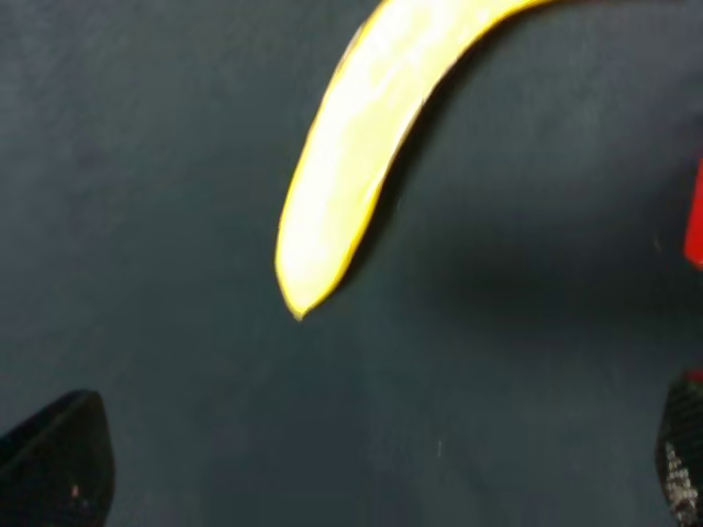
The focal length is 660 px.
**Less than 62 cm from the camera: is that where the point at [213, 427] is?**
Yes.

**Less than 10 cm from the camera: is that where the point at [618, 110] is?**
No.

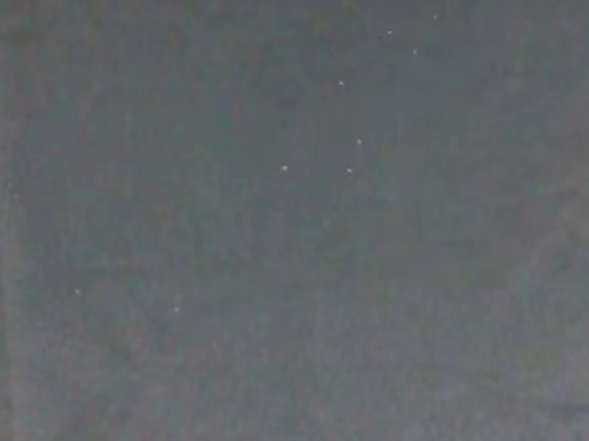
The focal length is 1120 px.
**Less than 20 cm from the camera: is that where the point at [316, 327] is?**
No.

**Less than 20 cm from the camera: is that where the point at [504, 185] is?**
No.

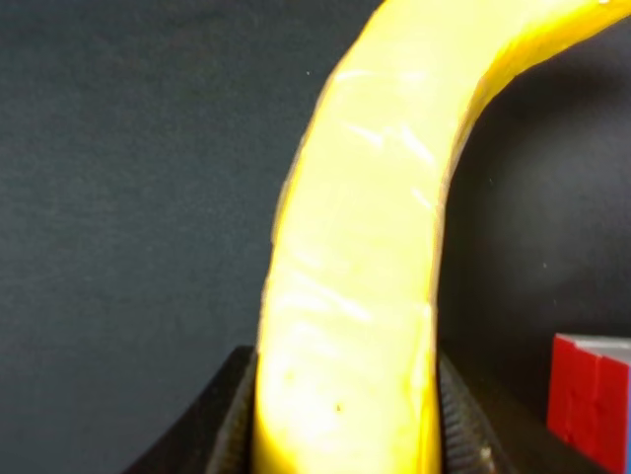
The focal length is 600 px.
**Less than 10 cm from the camera: is that where the point at [586, 261] is?**
No.

**Less than 50 cm from the camera: is that where the point at [152, 26] is?**
Yes.

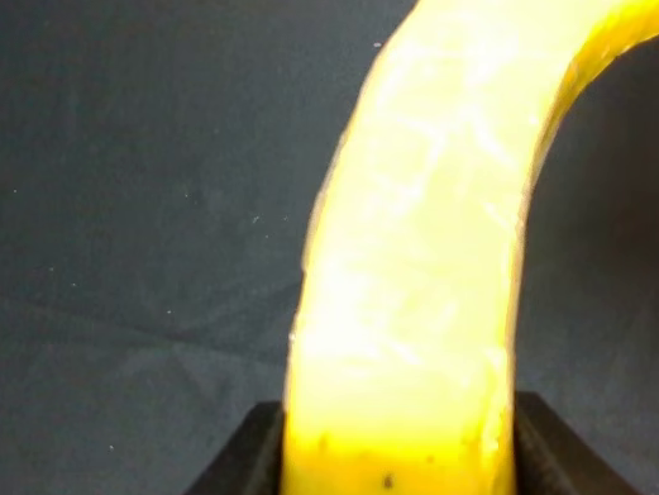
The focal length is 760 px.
**Less than 13 cm from the camera: is that where the point at [344, 215] is?**
Yes.

**Less than 66 cm from the camera: is that where the point at [178, 381] is?**
Yes.

